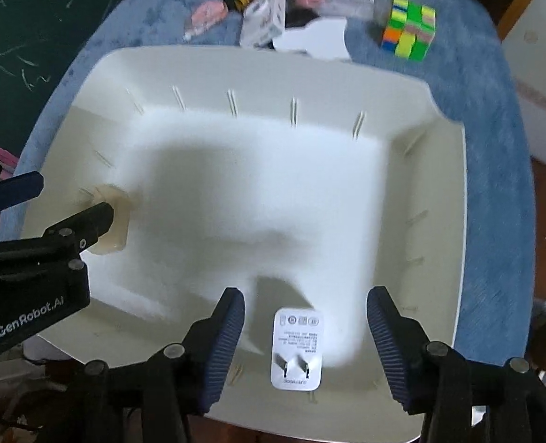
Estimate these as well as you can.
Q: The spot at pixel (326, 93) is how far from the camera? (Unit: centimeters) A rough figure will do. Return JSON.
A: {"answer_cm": 21}
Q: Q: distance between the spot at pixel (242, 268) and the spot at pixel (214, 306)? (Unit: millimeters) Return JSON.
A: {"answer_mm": 39}
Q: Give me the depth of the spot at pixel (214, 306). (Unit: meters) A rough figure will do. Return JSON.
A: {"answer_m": 0.22}
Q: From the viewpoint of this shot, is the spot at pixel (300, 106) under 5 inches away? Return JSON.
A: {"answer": false}
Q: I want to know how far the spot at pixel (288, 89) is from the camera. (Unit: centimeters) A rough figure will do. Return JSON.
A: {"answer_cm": 22}
